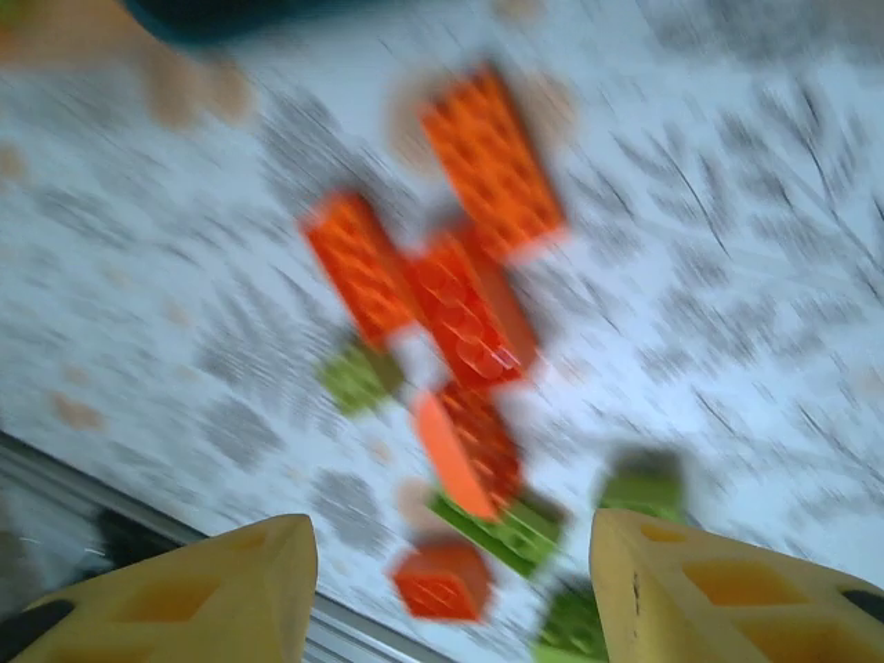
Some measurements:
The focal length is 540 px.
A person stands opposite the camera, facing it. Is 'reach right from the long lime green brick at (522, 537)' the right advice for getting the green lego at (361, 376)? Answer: yes
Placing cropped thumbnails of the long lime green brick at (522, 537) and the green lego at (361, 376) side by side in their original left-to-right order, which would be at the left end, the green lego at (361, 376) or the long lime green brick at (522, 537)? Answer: the green lego
